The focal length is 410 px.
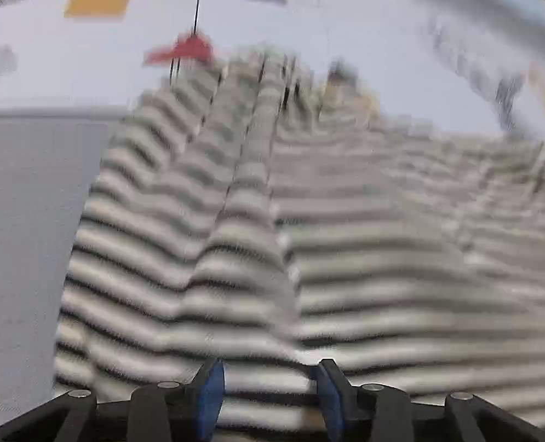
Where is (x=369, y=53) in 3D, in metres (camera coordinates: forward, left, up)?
(0.388, -0.099, 0.176)

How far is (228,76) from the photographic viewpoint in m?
0.24

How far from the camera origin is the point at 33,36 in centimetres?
28.8

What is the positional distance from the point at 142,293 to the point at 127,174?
0.212ft

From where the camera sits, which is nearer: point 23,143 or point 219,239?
point 219,239

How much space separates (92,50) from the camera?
11.56 inches

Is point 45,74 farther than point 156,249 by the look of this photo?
Yes

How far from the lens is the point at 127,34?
0.31 metres

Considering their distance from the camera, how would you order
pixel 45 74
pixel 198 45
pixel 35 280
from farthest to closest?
pixel 198 45, pixel 45 74, pixel 35 280

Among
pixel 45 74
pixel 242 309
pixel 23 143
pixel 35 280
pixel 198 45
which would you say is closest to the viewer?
pixel 242 309

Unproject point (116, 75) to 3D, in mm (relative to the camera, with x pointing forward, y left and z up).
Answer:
(285, 119, 116)

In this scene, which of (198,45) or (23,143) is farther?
(198,45)

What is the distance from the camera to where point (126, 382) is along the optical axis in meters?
0.14

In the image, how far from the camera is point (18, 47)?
27.7 centimetres

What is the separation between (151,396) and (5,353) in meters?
0.14

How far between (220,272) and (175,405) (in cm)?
8.1

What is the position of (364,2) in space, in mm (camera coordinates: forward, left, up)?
(452, -114, 279)

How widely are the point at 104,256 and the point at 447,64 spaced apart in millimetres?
437

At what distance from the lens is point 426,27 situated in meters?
0.47

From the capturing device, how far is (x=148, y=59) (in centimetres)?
30.2

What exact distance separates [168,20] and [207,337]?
302 mm

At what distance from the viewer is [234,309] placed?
0.16 m

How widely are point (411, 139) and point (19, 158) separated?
0.899 ft
